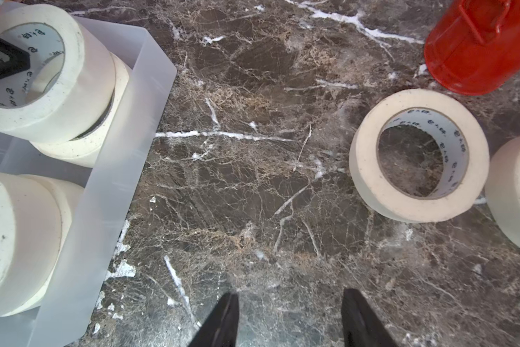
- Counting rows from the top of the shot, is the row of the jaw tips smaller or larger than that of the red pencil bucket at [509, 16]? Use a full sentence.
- The row number is larger for the jaw tips.
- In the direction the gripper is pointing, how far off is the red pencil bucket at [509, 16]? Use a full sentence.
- Ignoring sideways offset, the red pencil bucket is ahead of the fingertips along the gripper's pointing direction by 142 mm.
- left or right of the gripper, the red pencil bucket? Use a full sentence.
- From the hand's current position, the red pencil bucket is to the right.
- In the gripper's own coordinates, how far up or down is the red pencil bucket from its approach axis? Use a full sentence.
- From the hand camera's perspective, the red pencil bucket is offset from the gripper centerline by 106 mm up.
